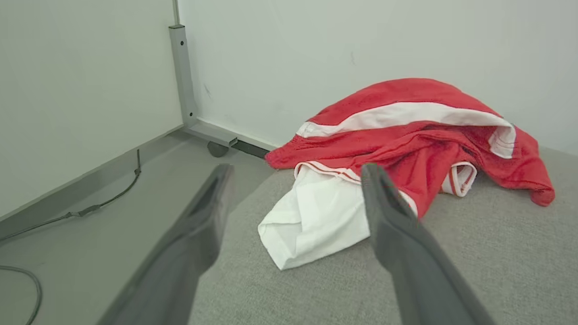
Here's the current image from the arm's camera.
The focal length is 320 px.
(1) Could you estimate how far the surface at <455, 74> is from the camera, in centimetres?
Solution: 60.1 cm
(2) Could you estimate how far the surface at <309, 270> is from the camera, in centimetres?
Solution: 26.0 cm
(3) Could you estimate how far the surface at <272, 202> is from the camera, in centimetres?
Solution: 31.8 cm
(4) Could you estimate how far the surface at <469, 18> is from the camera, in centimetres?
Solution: 54.6 cm
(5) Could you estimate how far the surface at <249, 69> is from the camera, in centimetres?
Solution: 82.6 cm
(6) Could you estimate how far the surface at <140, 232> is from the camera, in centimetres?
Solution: 70.1 cm
